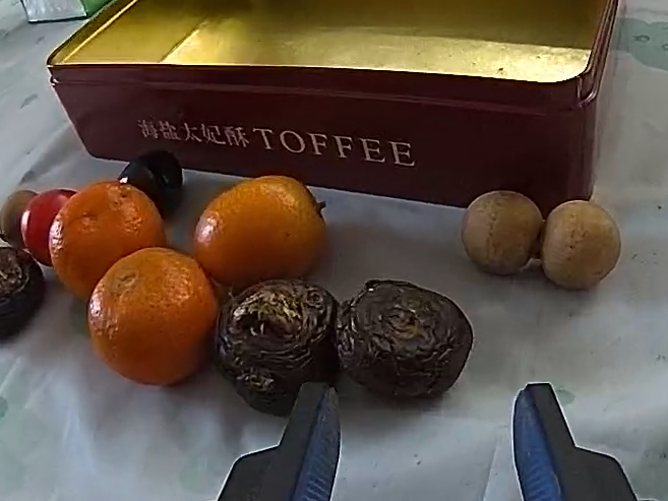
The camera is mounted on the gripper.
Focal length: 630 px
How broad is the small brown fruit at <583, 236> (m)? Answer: 0.022 metres.
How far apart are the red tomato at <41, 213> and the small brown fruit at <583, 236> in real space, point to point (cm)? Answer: 19.2 centimetres.
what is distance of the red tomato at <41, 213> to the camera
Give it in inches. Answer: 8.1 inches.
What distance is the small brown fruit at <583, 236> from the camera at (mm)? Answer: 169 millimetres.
